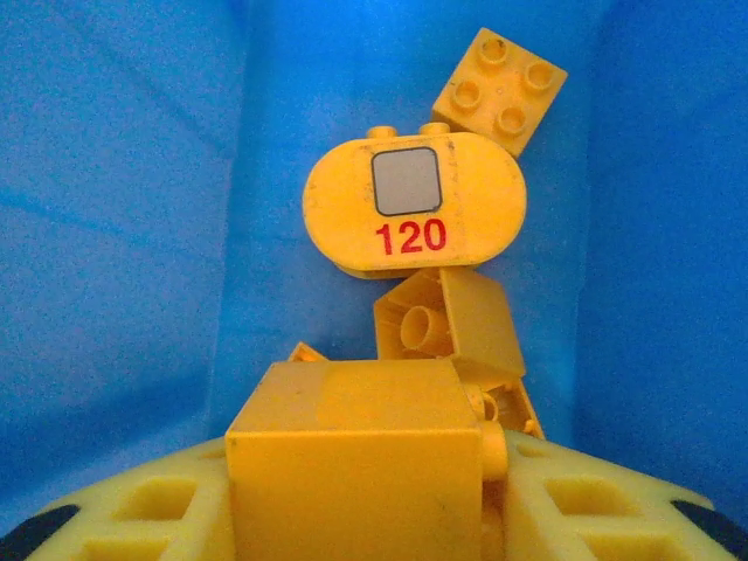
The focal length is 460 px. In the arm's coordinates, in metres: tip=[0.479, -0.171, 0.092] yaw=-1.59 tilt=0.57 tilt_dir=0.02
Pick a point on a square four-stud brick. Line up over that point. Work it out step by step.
Square four-stud brick: at (499, 91)
Where the gripper would land: (371, 455)
Gap right in the image: about 0.041 m
Gap up in the image: about 0.100 m
Image right, in the arm's axes = (cos(yaw), sin(yaw)) = (cos(-1.59), sin(-1.59)) = (-0.019, -1.000)
Image up, in the arm's axes = (-sin(yaw), cos(yaw)) = (1.000, -0.019)
Move = gap right * image right + gap up * image up = 0.041 * (-0.019, -1.000) + 0.100 * (1.000, -0.019) = (0.099, -0.043) m
Goal = tip + move = (0.479, -0.171) + (0.099, -0.043) = (0.578, -0.214) m
Distance to move = sqrt(0.099^2 + (-0.043)^2) = 0.108 m
Lined up to begin with (within 0.02 m)? 0.108 >= 0.02, so no
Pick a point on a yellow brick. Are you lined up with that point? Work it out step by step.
Yellow brick: at (351, 450)
Where the gripper would land: (371, 455)
Gap right in the image: about -0.002 m
Gap up in the image: about 0.007 m
Image right, in the arm's axes = (cos(yaw), sin(yaw)) = (cos(-1.59), sin(-1.59)) = (-0.019, -1.000)
Image up, in the arm's axes = (-sin(yaw), cos(yaw)) = (1.000, -0.019)
Move = gap right * image right + gap up * image up = -0.002 * (-0.019, -1.000) + 0.007 * (1.000, -0.019) = (0.007, 0.002) m
Goal = tip + move = (0.479, -0.171) + (0.007, 0.002) = (0.486, -0.169) m
Distance to move = sqrt(0.007^2 + 0.002^2) = 0.007 m
Lined up (within 0.02 m)? 0.007 < 0.02, so yes
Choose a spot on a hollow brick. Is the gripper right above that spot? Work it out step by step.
Hollow brick: at (450, 321)
Where the gripper would land: (371, 455)
Gap right in the image: about 0.021 m
Gap up in the image: about 0.027 m
Image right, in the arm's axes = (cos(yaw), sin(yaw)) = (cos(-1.59), sin(-1.59)) = (-0.019, -1.000)
Image up, in the arm's axes = (-sin(yaw), cos(yaw)) = (1.000, -0.019)
Move = gap right * image right + gap up * image up = 0.021 * (-0.019, -1.000) + 0.027 * (1.000, -0.019) = (0.027, -0.022) m
Goal = tip + move = (0.479, -0.171) + (0.027, -0.022) = (0.506, -0.193) m
Distance to move = sqrt(0.027^2 + (-0.022)^2) = 0.035 m
Lined up (within 0.02 m)? 0.035 >= 0.02, so no
